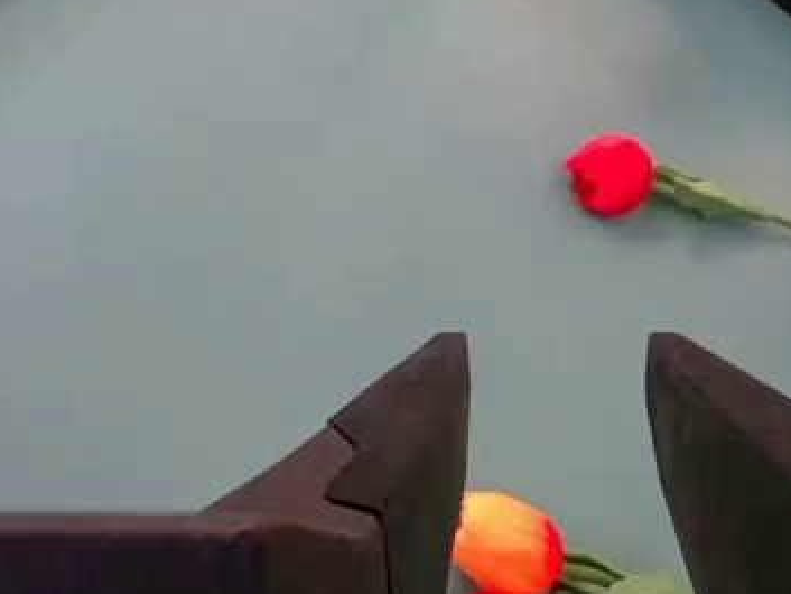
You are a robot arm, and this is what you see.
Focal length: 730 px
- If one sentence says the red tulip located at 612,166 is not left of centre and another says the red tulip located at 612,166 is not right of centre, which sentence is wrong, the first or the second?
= the second
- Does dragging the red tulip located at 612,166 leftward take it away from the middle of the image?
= no
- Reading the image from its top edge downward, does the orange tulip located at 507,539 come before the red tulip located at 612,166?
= no
